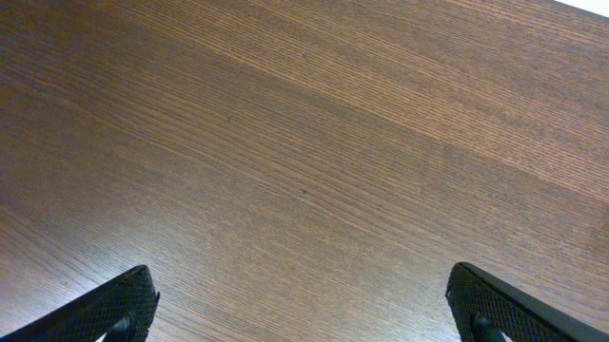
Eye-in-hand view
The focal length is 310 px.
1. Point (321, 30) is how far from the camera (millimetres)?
292 millimetres
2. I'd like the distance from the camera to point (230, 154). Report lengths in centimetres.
30.3 centimetres
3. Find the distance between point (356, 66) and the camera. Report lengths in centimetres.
29.0 centimetres
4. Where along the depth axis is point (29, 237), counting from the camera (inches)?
12.8 inches
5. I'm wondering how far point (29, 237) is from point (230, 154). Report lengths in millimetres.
238 millimetres
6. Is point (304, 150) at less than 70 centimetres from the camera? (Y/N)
Y
